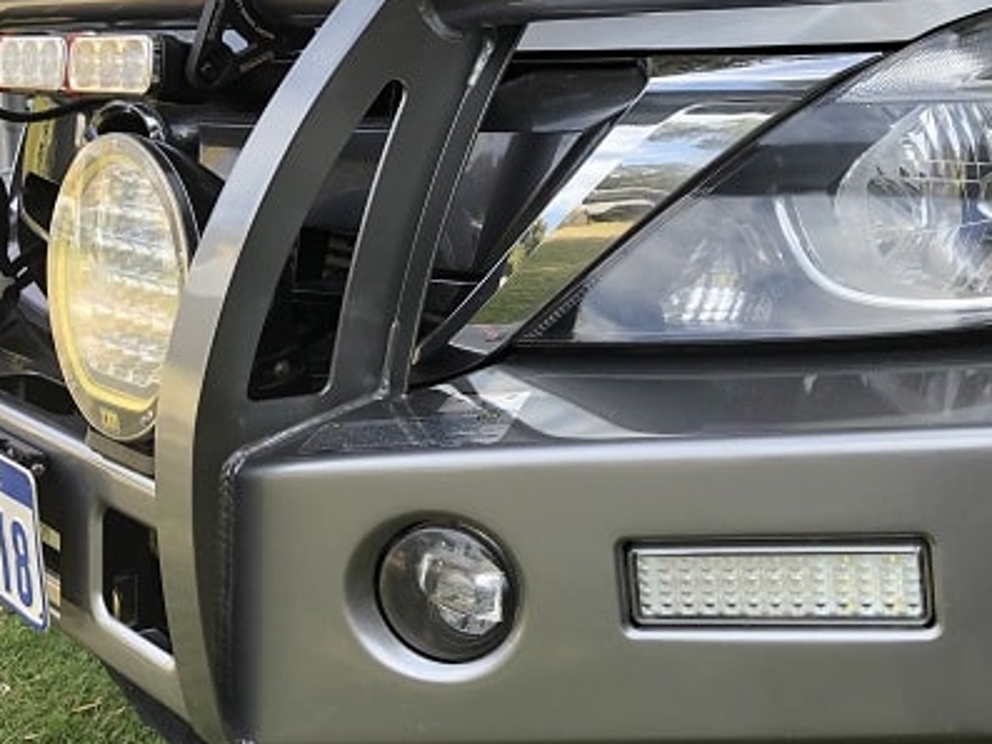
The segment joining the clear headlight housing @ 923,193 and the led light bar @ 780,585 has a length of 1 foot.
The camera's distance to the round driving light @ 118,278 is greater than its distance to the led light bar @ 780,585 by 1 foot.
Along the camera's viewing axis, pixel 673,697 is 5 feet out.
The estimated depth of the clear headlight housing @ 923,193 from the camera is 5 feet.
Looking through the camera, pixel 938,133 is about 5 feet away.
The camera sees pixel 790,290 at a depth of 5 feet.
The distance from the camera to pixel 593,118 comes out to 6 feet.
